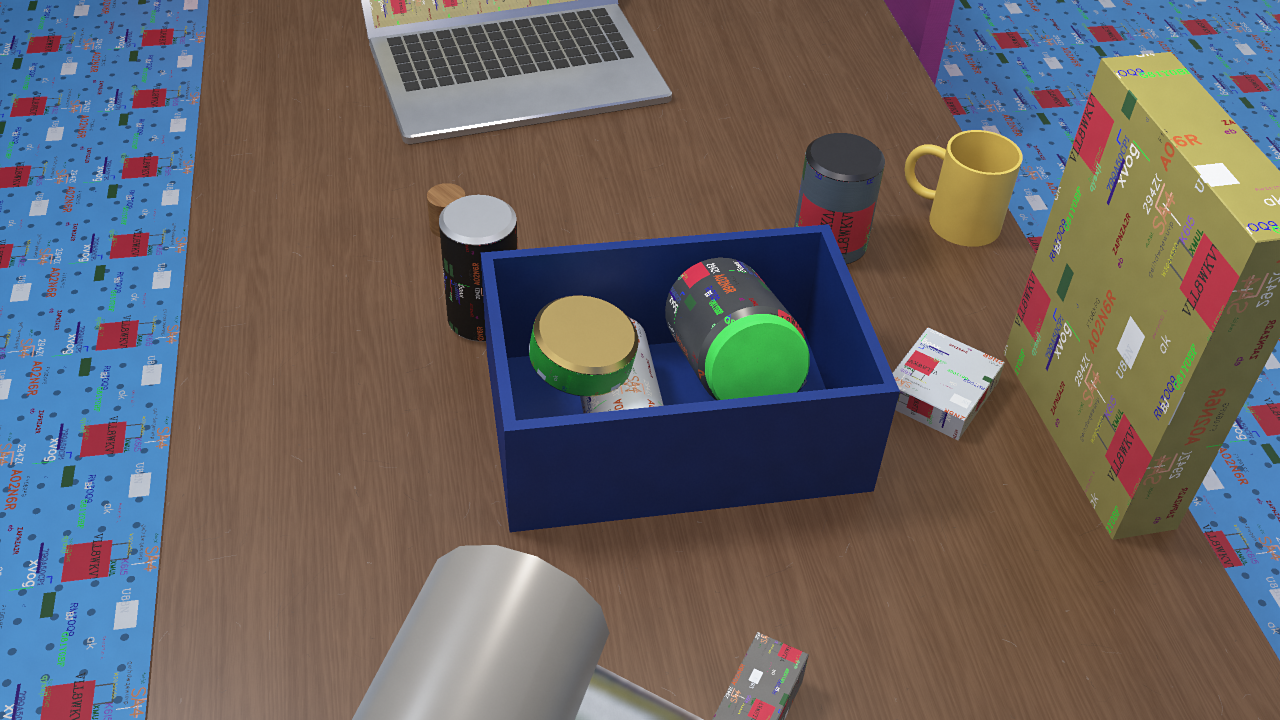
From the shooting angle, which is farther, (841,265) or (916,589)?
(841,265)

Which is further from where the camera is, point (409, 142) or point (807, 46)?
point (807, 46)

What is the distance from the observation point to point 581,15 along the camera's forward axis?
5.127 feet

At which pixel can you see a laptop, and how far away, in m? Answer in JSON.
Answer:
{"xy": [506, 63], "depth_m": 1.484}

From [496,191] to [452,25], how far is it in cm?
30.3

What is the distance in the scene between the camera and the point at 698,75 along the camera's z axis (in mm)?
1505

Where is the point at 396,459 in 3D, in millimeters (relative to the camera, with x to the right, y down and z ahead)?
(-201, 82, 1085)

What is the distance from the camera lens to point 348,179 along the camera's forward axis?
1345 mm

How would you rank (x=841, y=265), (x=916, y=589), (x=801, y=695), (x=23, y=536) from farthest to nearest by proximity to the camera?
1. (x=23, y=536)
2. (x=841, y=265)
3. (x=916, y=589)
4. (x=801, y=695)

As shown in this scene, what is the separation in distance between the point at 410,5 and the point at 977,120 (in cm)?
171.7

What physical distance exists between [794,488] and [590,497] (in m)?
0.167

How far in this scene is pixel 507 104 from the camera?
1.429 metres

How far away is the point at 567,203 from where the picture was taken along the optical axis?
133.1 centimetres

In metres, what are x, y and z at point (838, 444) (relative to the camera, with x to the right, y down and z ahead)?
(0.155, 0.066, 1.029)

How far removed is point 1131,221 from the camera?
0.969 m

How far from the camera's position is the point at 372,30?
1.511 meters

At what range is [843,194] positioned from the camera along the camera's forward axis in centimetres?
121.2

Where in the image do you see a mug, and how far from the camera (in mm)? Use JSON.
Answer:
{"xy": [968, 191], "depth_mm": 1264}

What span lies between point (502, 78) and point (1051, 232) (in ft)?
2.150
